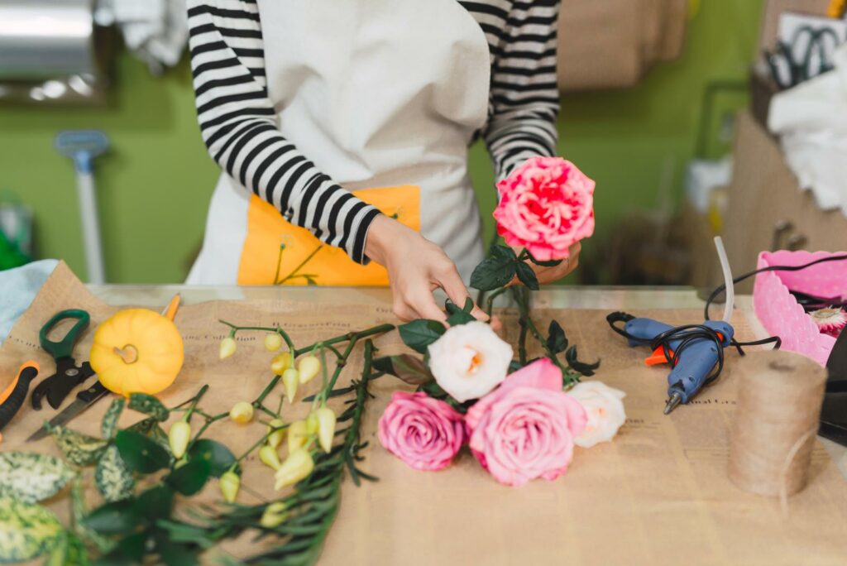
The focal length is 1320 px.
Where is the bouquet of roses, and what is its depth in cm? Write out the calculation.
Position in the image: (489, 368)
Edge pixels: (476, 458), (560, 160)
Span in the image = √((560 - 476)² + (458 - 160)²) = 310 px
Physical span ≈ 26.5 cm
Depth = focal length · physical span / span in the image = 1320 · 26.5 / 310 = 112.8 cm
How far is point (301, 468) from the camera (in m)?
1.084
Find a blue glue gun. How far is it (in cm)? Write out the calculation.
Position in the image: (679, 352)
Edge pixels: (606, 318), (718, 368)
Span in the image = √((718 - 606)² + (368 - 318)²) = 123 px
Physical span ≈ 11.9 cm
Depth = focal length · physical span / span in the image = 1320 · 11.9 / 123 = 127.7 cm
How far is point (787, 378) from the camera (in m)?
1.069
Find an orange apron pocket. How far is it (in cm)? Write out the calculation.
Position in the image: (309, 251)
Edge pixels: (238, 267), (419, 219)
Span in the image = √((419 - 238)² + (267 - 219)²) = 187 px
Physical span ≈ 21.4 cm
Depth = focal length · physical span / span in the image = 1320 · 21.4 / 187 = 151.1 cm
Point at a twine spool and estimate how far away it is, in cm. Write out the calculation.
Position in the image: (775, 423)
Edge pixels: (765, 494), (785, 352)
Span in the image = √((785 - 765)² + (494 - 352)²) = 143 px
Physical span ≈ 11.9 cm
Depth = focal length · physical span / span in the image = 1320 · 11.9 / 143 = 109.8 cm
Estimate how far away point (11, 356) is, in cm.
125.7
